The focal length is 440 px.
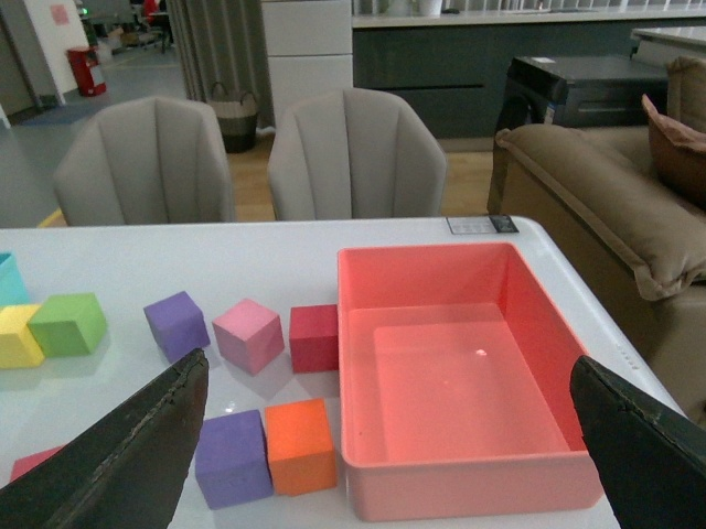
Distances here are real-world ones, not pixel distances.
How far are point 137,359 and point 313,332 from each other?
24.8cm

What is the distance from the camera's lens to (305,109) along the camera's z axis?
1169 millimetres

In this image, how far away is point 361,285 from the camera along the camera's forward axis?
0.63 metres

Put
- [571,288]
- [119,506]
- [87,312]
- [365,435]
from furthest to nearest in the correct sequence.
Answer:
[571,288] → [87,312] → [365,435] → [119,506]

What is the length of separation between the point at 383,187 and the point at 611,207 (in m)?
0.59

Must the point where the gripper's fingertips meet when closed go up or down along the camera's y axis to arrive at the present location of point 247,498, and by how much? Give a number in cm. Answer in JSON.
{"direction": "down", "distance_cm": 19.3}

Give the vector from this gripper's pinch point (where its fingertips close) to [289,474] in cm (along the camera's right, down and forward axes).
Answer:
(-6.6, 16.4, 29.7)

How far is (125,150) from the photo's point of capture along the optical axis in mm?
1174

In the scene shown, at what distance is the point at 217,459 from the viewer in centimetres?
38.4

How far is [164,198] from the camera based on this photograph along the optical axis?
1.25m

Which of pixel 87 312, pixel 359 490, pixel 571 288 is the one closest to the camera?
pixel 359 490

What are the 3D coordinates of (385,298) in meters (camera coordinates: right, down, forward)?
(0.047, 0.041, 0.640)

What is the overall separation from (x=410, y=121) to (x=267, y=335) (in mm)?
838

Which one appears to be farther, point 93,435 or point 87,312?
point 87,312

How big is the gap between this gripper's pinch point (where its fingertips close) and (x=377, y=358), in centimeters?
47.5

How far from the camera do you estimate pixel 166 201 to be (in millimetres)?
1250

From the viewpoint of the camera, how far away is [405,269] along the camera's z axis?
0.61 m

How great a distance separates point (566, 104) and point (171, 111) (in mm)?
1406

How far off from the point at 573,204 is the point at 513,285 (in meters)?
0.76

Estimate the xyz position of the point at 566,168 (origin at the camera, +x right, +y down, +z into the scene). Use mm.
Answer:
(630, -302, 1292)

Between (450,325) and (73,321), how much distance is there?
1.626ft

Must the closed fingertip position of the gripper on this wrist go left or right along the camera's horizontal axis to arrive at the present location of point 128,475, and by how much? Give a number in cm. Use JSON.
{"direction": "left", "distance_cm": 4.4}

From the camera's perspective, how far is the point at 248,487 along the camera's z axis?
0.40 m

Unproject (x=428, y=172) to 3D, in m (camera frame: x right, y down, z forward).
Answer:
(0.202, -0.262, 1.182)

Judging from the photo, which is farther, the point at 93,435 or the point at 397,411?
the point at 397,411

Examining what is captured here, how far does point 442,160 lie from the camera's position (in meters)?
1.17

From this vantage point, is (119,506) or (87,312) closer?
(119,506)
